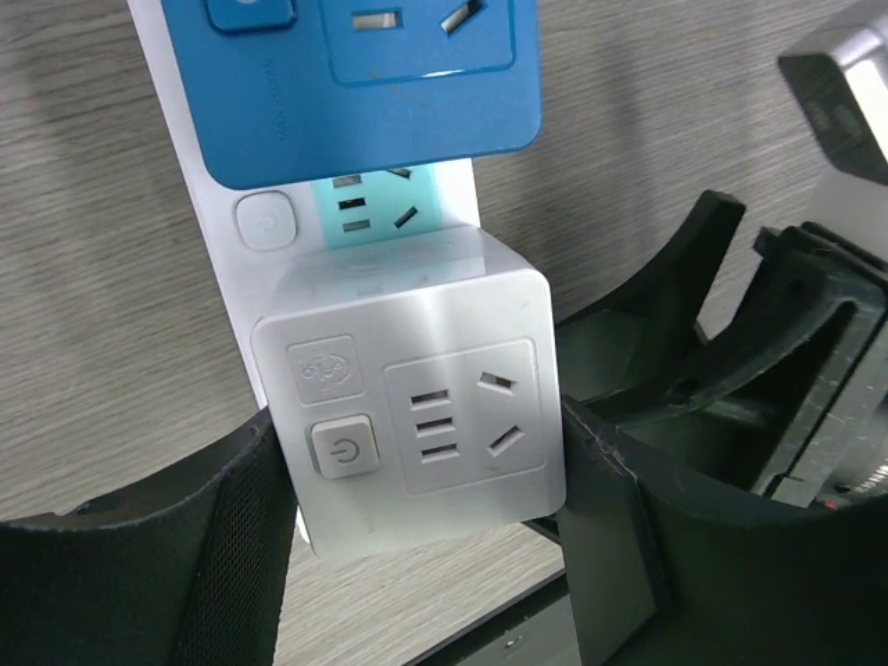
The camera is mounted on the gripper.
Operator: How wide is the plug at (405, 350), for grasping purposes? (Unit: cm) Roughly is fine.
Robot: It's about 6 cm across.
